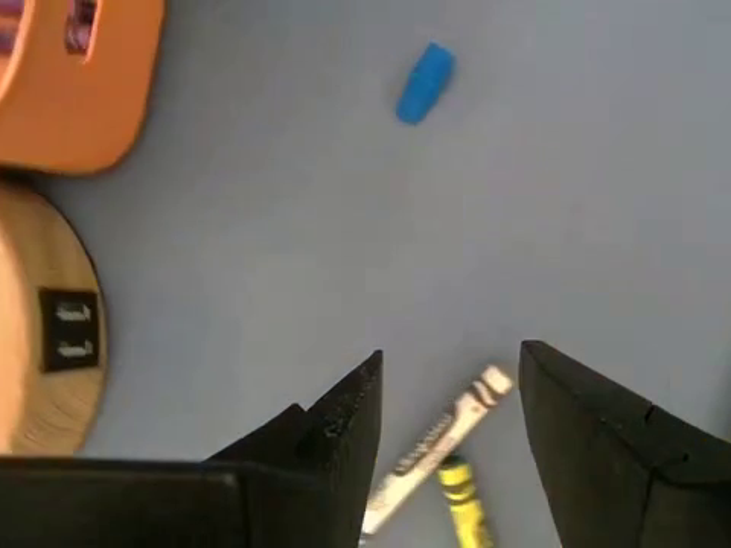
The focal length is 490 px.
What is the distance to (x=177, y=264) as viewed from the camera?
0.598ft

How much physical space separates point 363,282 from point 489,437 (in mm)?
64

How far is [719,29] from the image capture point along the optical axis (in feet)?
0.473

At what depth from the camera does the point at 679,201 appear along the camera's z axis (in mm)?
143

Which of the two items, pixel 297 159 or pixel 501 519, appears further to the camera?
pixel 297 159

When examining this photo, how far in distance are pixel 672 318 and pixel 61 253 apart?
201mm

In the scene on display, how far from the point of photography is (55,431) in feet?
0.551

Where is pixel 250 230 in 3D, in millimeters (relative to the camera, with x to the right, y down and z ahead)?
(-40, -15, 176)

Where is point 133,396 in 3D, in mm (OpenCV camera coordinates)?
(-84, 45, 183)

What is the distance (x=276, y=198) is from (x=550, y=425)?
123 millimetres

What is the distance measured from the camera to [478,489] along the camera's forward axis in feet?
0.496

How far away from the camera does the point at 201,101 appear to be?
0.606 feet

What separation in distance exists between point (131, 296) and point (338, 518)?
0.487 ft

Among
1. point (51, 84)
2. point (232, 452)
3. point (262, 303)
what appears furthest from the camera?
point (262, 303)

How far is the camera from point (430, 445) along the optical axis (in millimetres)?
150

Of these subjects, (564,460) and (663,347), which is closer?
(564,460)

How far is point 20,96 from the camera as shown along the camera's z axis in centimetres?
13.3

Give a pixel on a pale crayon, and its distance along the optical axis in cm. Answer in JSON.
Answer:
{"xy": [434, 446], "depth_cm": 14.9}
